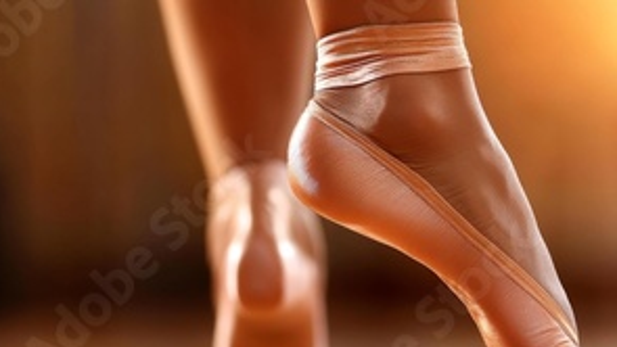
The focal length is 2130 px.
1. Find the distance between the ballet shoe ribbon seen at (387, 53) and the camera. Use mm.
Approx. 1162 mm.
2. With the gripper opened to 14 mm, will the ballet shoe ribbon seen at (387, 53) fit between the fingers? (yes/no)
No.
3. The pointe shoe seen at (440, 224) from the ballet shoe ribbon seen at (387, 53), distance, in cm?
Approx. 9.8 cm.
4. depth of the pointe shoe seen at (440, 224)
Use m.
Approx. 1.162 m.
